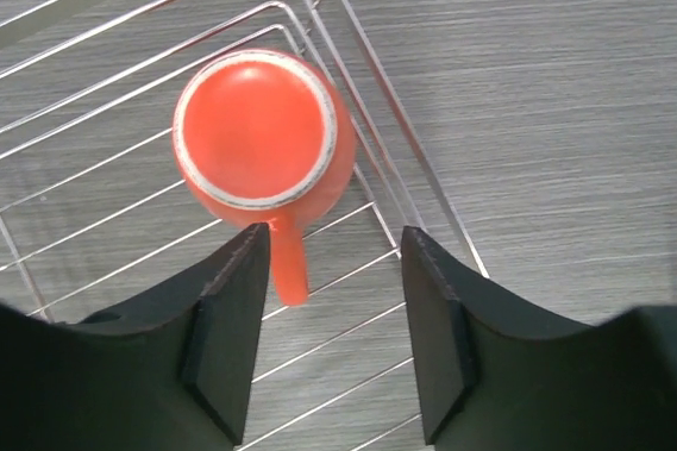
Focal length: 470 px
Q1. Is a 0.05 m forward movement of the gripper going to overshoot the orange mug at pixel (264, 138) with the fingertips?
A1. Yep.

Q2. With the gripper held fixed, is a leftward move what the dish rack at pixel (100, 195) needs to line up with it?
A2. Nope.

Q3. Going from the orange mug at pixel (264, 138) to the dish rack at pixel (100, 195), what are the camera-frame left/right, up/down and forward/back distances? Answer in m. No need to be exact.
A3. 0.12 to the left; 0.02 down; 0.13 forward

